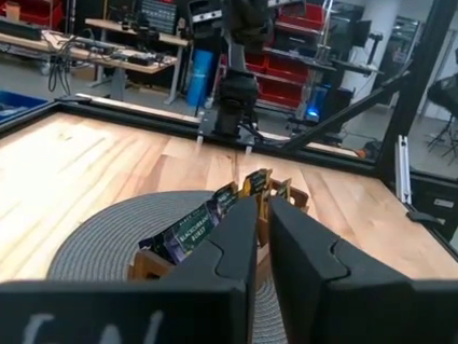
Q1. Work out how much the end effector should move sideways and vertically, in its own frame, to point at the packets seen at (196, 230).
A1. Move the gripper 39 millimetres to the left and 103 millimetres down.

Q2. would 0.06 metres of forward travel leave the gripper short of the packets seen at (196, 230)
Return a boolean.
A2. True

